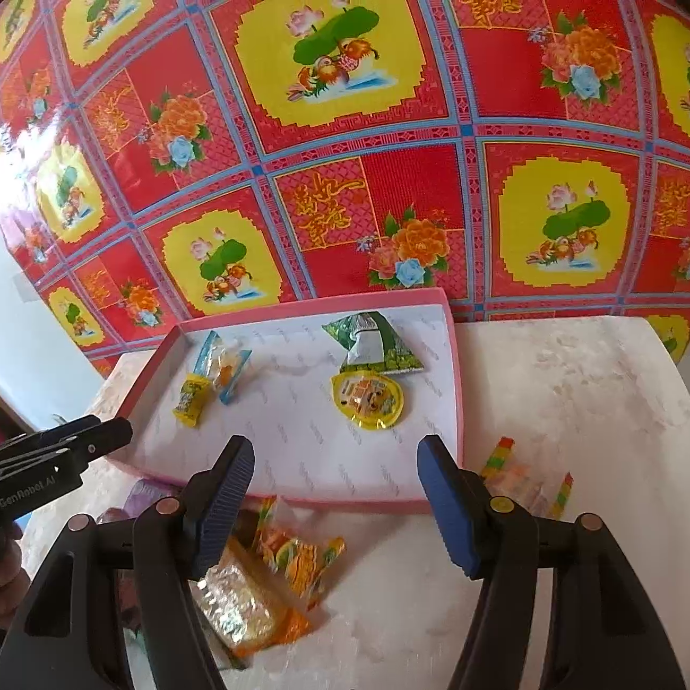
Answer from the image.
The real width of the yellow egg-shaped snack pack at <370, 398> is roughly 4.5 cm.
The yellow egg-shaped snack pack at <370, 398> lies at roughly 20.5 cm from the camera.
